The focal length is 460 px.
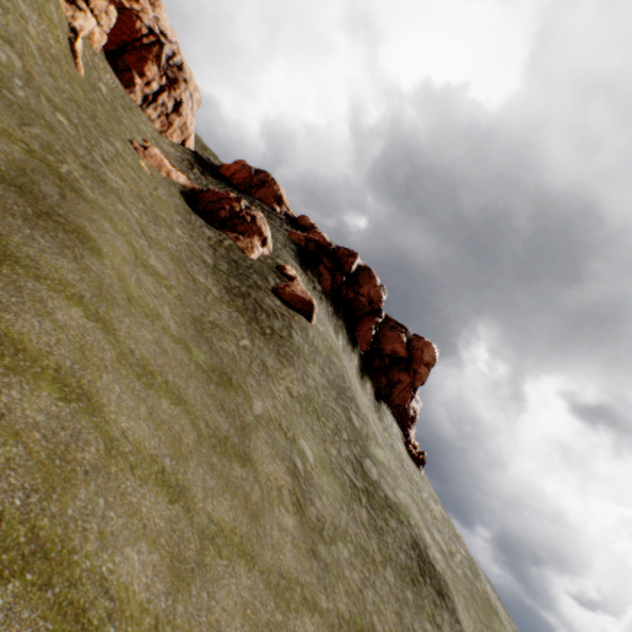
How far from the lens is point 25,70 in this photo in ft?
61.3

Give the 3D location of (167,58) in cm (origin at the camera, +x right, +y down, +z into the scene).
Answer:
(-1161, -2032, 3827)

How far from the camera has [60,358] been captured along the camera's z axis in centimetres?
860

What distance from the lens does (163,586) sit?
7.78 meters

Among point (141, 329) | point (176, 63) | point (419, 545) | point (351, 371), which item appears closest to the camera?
point (141, 329)

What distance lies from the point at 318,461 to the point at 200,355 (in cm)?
709

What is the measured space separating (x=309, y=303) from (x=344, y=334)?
9.28m

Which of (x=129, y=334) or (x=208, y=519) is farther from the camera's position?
(x=129, y=334)

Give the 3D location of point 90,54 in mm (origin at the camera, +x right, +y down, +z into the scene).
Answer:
(-13558, -15845, 29708)

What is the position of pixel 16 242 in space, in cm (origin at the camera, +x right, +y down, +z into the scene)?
(-625, -152, 1030)

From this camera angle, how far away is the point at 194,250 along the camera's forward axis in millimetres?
23921

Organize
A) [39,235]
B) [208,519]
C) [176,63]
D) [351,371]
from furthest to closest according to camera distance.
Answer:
[176,63] → [351,371] → [39,235] → [208,519]

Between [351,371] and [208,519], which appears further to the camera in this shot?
[351,371]

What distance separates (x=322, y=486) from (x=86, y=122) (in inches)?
745

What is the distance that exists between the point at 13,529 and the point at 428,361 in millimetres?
41925

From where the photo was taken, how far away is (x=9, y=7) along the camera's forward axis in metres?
19.8

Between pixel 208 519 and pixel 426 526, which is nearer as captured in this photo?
pixel 208 519

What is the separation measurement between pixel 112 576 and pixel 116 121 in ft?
87.9

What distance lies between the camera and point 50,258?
10875 millimetres

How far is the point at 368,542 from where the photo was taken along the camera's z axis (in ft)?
61.7

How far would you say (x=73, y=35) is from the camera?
85.9 feet

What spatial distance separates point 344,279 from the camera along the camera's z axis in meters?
37.4

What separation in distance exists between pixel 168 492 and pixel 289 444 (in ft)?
28.2
